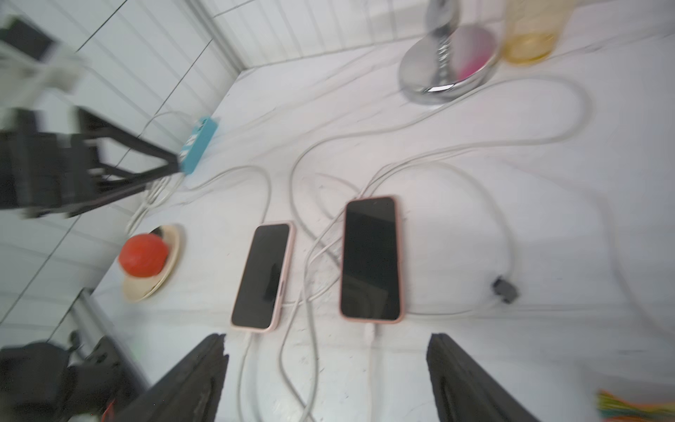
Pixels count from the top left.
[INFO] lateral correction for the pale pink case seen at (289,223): Left.
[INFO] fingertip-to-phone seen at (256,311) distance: 275mm.
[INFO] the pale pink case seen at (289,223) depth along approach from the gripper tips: 272mm.
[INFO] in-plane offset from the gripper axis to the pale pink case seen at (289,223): 70mm to the left and 99mm down.
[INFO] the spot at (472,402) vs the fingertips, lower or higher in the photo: Lower.
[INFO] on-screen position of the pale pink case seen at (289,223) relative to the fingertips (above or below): Above.
